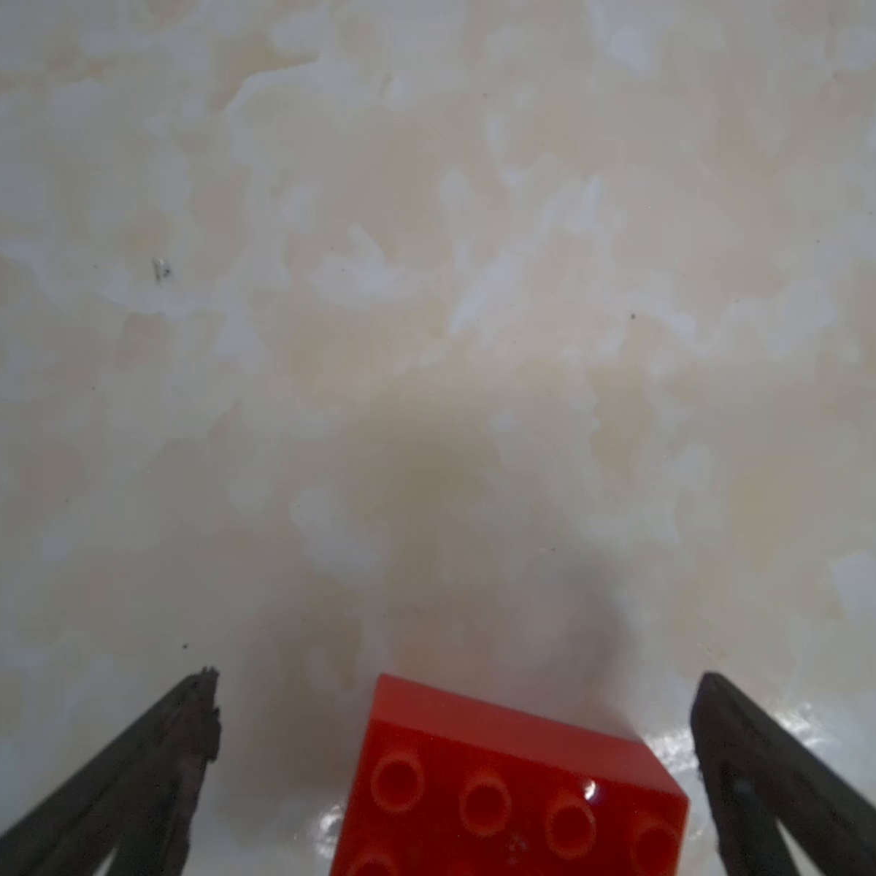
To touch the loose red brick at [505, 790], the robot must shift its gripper 0.009 meters to the right, 0.007 meters down and 0.011 meters back.
